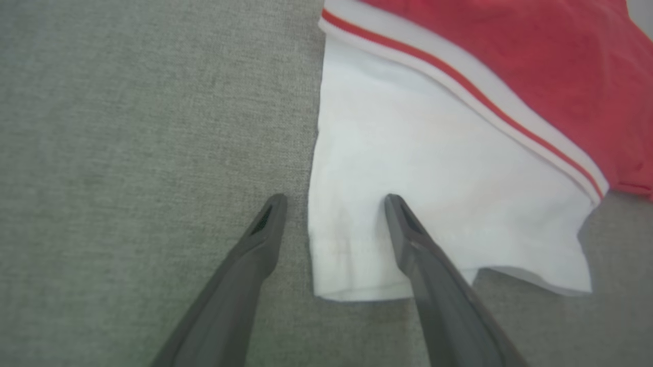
In terms of distance to the camera, between point (346,279) and point (420,58) the larger belongs to point (420,58).
Measured from the camera, the white sleeve located at (433,168) is 107 millimetres away.
Point (74,101) has a depth from the camera of 92 millimetres.
